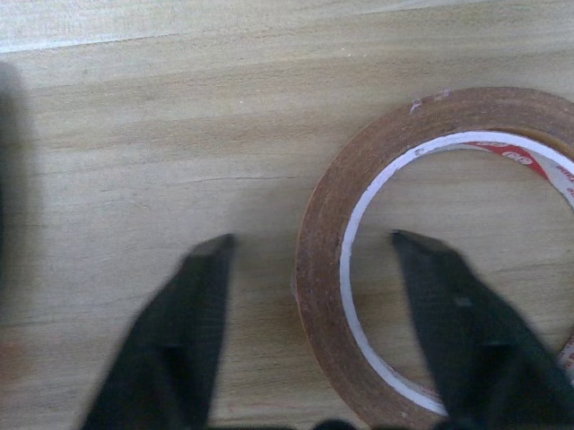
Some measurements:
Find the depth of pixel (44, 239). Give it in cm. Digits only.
11.3
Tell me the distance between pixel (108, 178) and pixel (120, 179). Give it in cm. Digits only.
0.4
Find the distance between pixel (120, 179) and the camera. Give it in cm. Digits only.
11.3
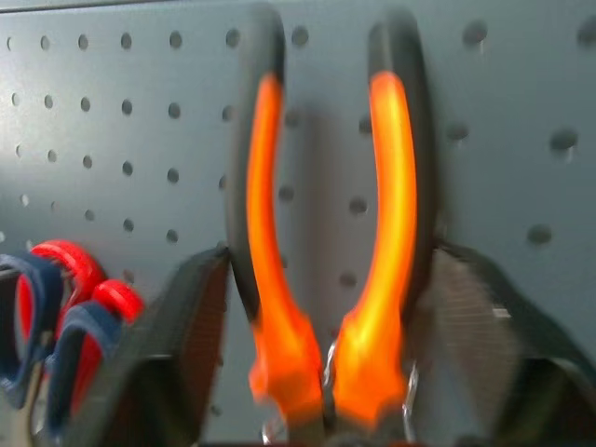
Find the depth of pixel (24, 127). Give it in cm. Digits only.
19.6
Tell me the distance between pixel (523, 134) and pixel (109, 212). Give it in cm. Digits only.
17.6
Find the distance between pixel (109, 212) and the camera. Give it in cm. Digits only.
18.1
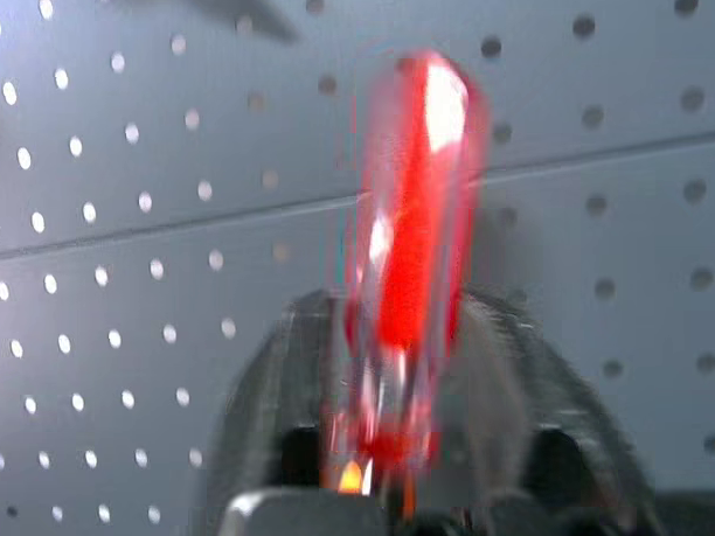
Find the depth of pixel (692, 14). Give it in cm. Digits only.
14.5
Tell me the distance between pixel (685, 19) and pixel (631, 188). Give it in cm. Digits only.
5.5
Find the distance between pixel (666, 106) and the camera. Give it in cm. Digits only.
15.1
